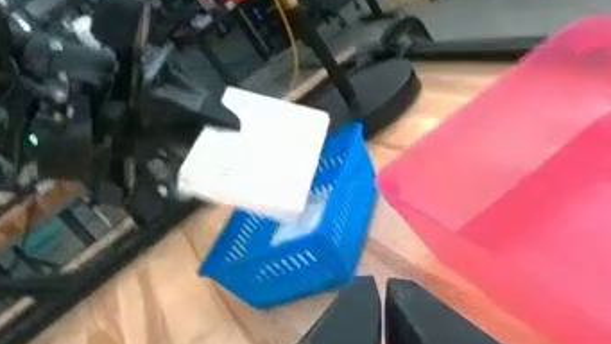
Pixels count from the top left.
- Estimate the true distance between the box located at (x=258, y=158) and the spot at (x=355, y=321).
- Approx. 13.5 inches.
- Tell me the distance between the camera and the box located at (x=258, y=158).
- Approx. 16.7 inches.
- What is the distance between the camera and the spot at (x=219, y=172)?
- Approx. 16.1 inches.
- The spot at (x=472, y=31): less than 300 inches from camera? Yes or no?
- Yes.
